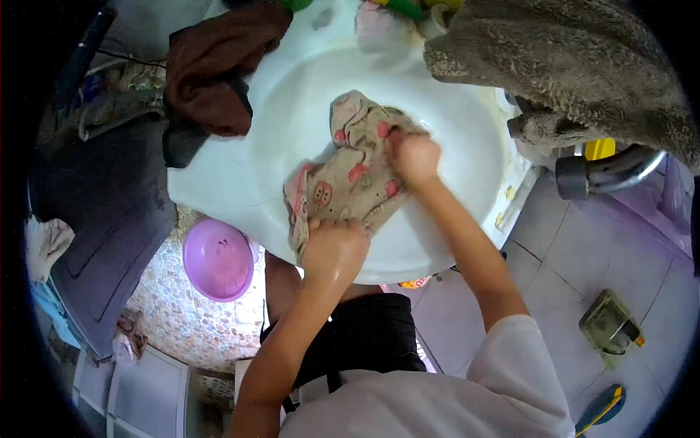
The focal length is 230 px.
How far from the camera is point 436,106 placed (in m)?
0.332

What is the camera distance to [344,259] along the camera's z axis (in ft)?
0.902

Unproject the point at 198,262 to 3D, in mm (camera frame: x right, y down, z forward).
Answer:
(-710, 153, 738)

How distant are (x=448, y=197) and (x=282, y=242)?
0.240 m

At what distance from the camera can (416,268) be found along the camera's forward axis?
379 millimetres

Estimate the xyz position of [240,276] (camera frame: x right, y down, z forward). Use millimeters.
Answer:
(-559, 221, 861)

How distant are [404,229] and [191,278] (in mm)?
891

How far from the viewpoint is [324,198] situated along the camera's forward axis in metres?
0.296

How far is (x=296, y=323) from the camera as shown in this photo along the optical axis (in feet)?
0.802

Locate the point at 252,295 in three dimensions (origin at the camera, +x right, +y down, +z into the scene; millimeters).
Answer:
(-680, 407, 1160)

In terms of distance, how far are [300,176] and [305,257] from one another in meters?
0.101

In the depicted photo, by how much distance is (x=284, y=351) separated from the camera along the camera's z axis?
0.800 feet

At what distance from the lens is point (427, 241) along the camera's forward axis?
14.56 inches

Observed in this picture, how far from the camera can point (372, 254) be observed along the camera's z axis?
38.4 cm

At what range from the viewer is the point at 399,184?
0.377 metres
